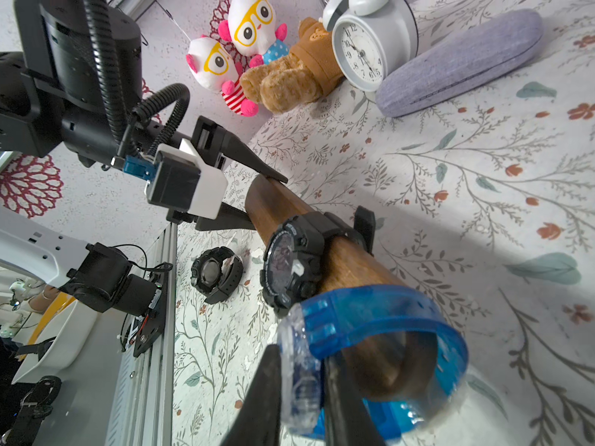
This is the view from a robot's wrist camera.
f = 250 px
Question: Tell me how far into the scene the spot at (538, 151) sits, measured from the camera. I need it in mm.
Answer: The range from the camera to the spot at (538, 151) is 188 mm.

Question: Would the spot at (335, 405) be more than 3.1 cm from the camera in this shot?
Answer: Yes

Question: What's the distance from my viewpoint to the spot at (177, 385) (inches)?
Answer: The spot at (177, 385) is at a depth of 13.1 in.

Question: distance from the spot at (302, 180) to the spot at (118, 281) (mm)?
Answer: The straight-line distance between the spot at (302, 180) and the spot at (118, 281) is 359 mm.

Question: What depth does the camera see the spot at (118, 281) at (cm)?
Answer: The distance from the camera to the spot at (118, 281) is 44.2 cm.

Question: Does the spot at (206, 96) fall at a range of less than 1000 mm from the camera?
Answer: Yes

